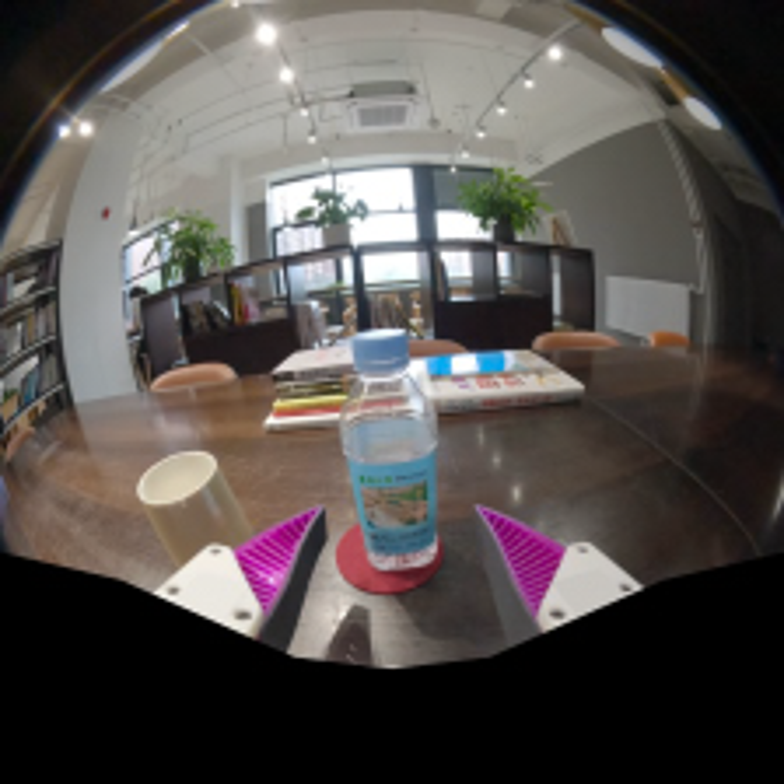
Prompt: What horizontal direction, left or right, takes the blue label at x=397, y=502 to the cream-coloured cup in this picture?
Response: left

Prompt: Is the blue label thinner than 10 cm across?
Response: yes

